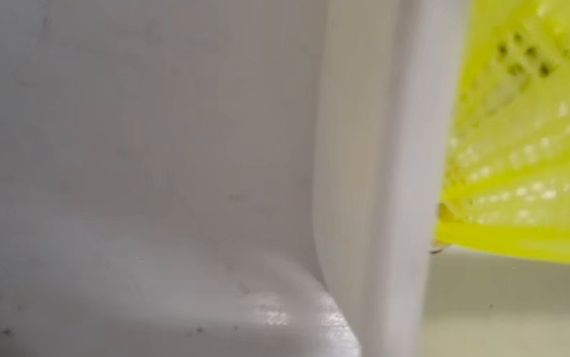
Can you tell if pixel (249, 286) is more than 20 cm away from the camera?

No

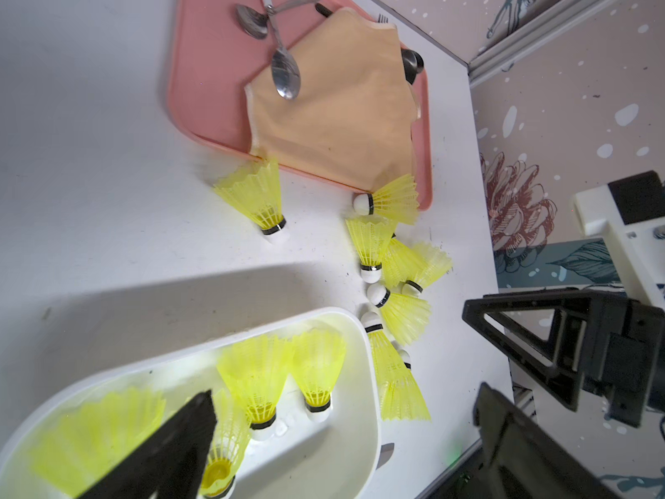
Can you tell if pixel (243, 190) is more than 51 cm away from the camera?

No

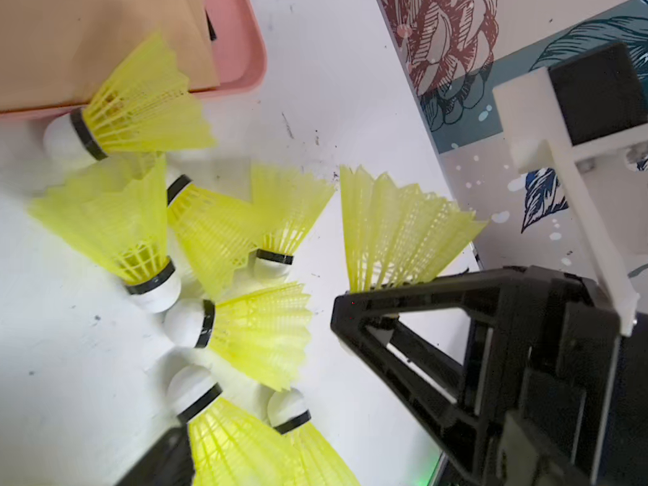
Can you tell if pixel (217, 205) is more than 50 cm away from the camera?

No

